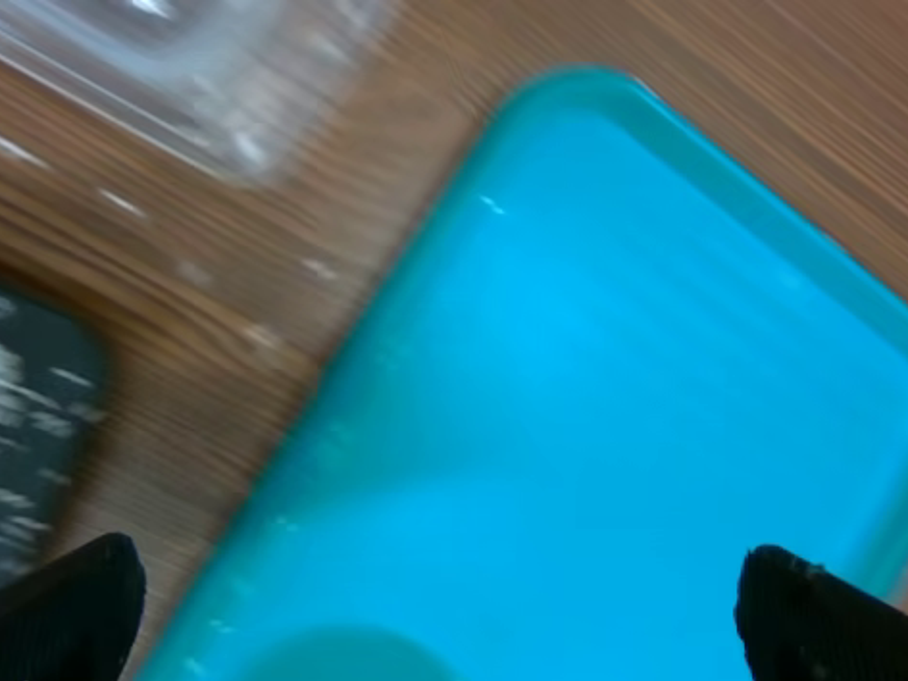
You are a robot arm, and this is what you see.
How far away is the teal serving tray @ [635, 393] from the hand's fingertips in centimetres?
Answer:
22.5cm
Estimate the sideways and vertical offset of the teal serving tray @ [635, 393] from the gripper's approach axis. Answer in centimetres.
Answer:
9.3cm right / 7.9cm down
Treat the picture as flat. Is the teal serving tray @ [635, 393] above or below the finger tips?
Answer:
above
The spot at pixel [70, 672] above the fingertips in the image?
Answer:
no
